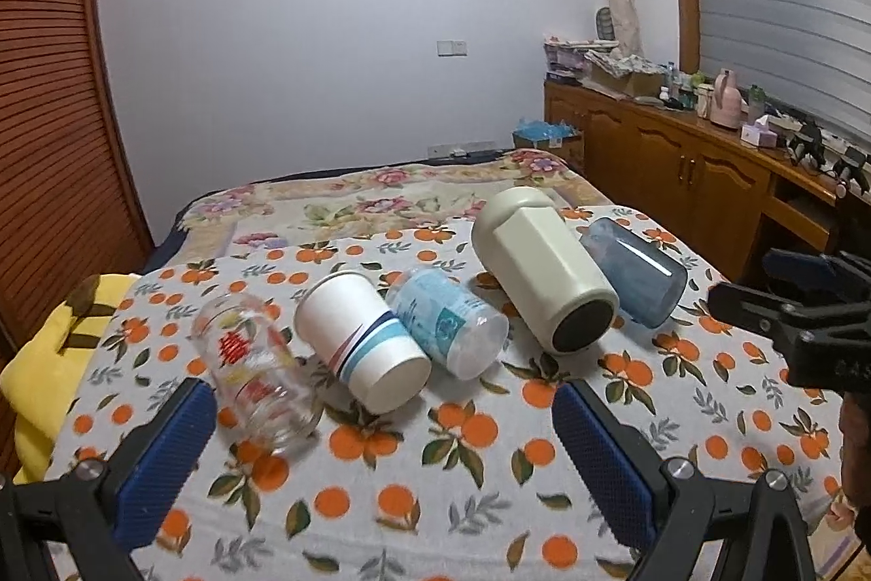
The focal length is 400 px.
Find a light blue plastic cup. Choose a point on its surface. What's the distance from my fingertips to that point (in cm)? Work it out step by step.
Where the fingertips would meet: at (386, 371), depth ≈ 13.1 cm
Light blue plastic cup: at (448, 323), depth ≈ 26.2 cm
Forward = object depth - fingertip depth = 26.2 - 13.1 = 13.1 cm
Right of the fingertips ≈ 4.1 cm
Down from the fingertips ≈ 0.3 cm
Straight-line distance = √(forward² + right² + down²) = √(13.1² + 4.1² + 0.3²) = 13.7 cm
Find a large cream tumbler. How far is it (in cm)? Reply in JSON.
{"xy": [543, 266], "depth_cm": 27.9}
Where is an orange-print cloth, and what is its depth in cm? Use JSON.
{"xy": [390, 518], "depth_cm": 19.3}
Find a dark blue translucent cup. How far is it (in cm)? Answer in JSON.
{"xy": [635, 277], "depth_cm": 29.1}
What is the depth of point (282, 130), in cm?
204.2
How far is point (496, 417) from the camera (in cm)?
24.8
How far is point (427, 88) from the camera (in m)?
2.059
